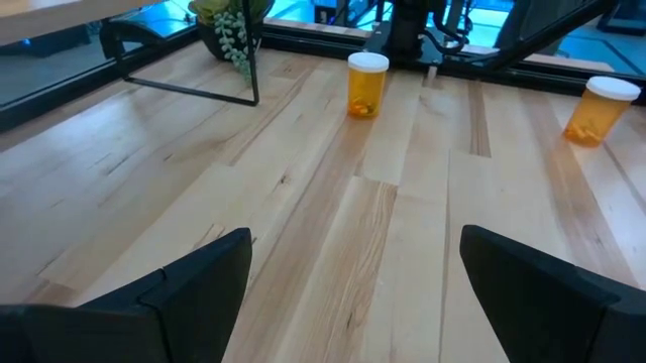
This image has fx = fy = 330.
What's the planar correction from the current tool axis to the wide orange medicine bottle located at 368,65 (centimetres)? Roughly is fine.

right: 4 cm, up: 6 cm

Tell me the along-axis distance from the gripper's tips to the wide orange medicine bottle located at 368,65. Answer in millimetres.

284 mm

